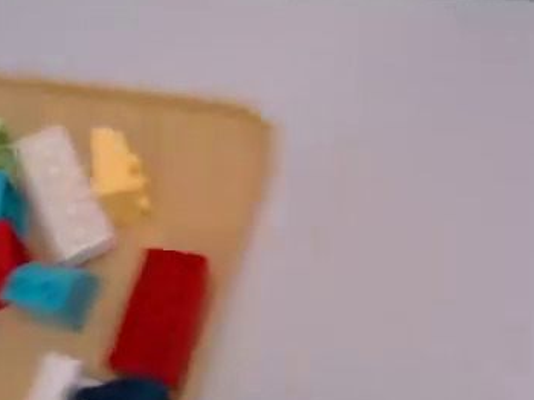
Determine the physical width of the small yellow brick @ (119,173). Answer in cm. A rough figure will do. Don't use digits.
three centimetres
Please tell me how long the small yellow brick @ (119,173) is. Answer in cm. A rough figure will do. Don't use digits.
five centimetres
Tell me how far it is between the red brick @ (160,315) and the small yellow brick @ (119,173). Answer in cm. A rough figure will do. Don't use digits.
eight centimetres
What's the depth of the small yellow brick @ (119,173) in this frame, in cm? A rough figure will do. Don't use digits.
thirty-one centimetres
